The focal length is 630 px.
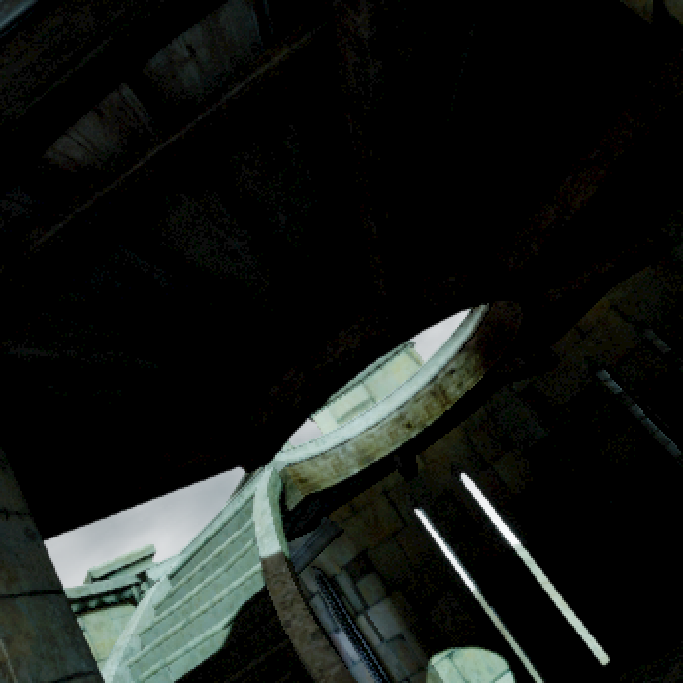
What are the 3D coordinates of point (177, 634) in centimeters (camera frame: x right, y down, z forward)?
(-179, 316, 652)

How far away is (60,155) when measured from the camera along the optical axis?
231cm

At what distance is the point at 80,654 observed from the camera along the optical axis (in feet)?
7.50

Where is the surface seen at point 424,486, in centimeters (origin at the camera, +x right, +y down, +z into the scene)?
(131, 243, 1043)

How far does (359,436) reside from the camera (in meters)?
7.98

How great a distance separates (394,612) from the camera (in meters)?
9.63

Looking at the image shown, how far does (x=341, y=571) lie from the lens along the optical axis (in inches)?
408

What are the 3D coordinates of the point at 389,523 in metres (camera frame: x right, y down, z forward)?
(0.72, 3.01, 10.21)

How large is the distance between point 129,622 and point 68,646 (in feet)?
18.9

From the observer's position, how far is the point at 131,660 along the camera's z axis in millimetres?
6591

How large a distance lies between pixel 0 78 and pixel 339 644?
10665 millimetres

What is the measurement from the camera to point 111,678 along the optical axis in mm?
6277

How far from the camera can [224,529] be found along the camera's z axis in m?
7.59

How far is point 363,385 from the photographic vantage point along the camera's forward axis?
36.8 ft
